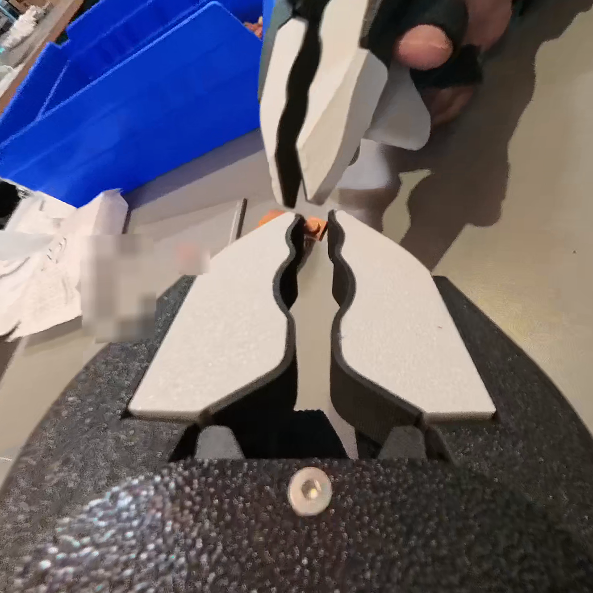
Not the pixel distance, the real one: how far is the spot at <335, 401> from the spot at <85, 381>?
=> A straight line from the spot at <335, 401> to the spot at <85, 381> would be 4.9 cm long.
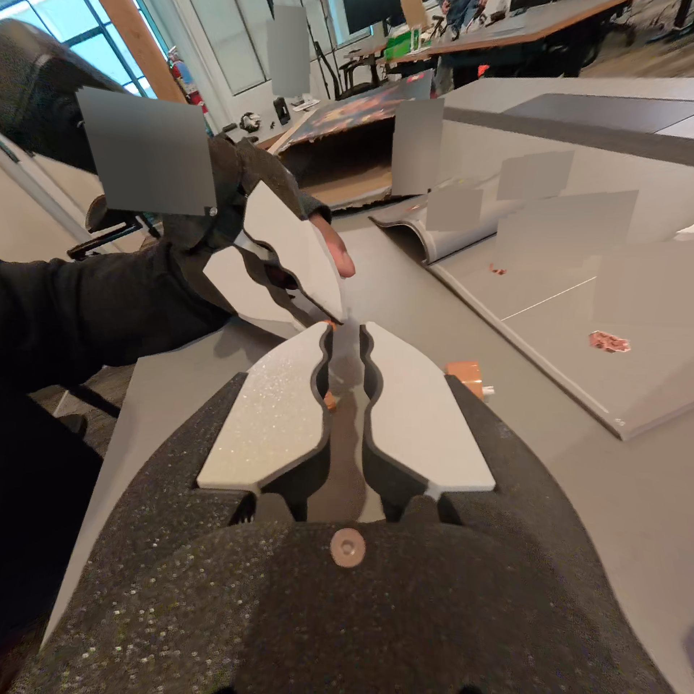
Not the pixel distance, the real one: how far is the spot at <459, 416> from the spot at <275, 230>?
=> A straight line from the spot at <459, 416> to the spot at <275, 230> would be 13.1 cm long.
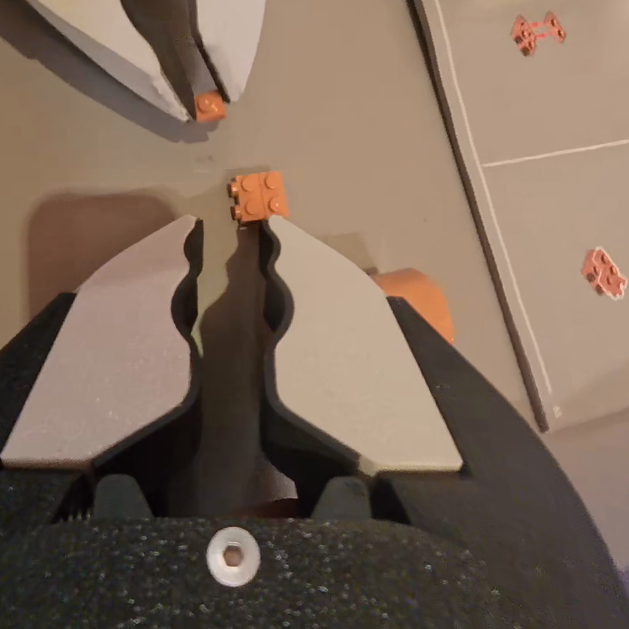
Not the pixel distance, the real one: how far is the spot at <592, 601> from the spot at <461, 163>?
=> A straight line from the spot at <592, 601> to the spot at <461, 163> would be 14.1 cm long.
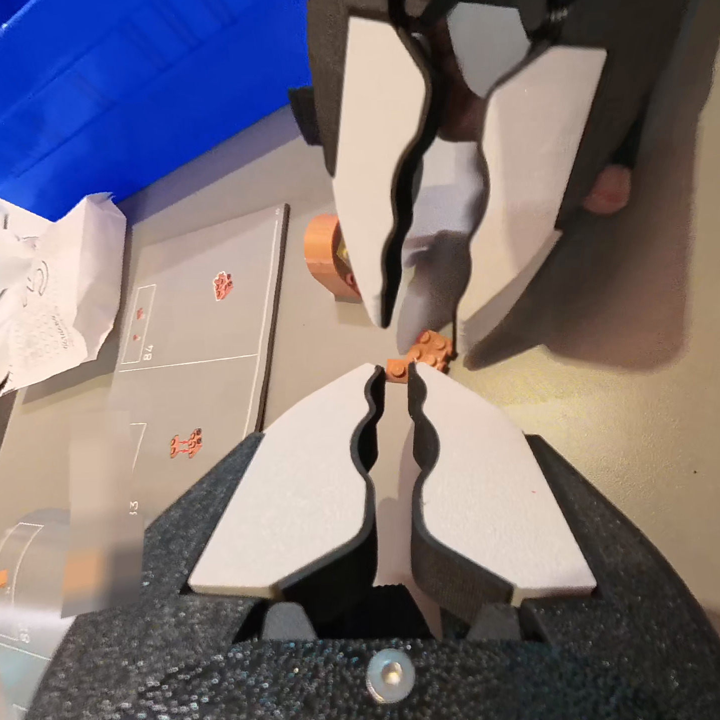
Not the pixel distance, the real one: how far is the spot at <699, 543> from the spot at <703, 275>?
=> A straight line from the spot at <699, 543> to the spot at <703, 275> would be 9.1 cm long.
